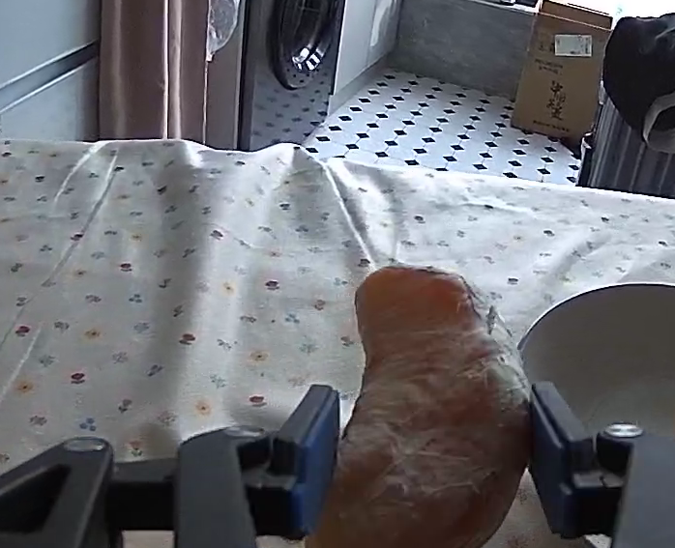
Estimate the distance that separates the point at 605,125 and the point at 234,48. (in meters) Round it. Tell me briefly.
approx 0.8 meters
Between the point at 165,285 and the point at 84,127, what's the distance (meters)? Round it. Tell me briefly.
Roughly 0.9 meters.
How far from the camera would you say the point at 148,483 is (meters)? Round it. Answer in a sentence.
I'd say 0.1 meters.
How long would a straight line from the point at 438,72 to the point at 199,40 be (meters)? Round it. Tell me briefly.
1.7 meters or so.
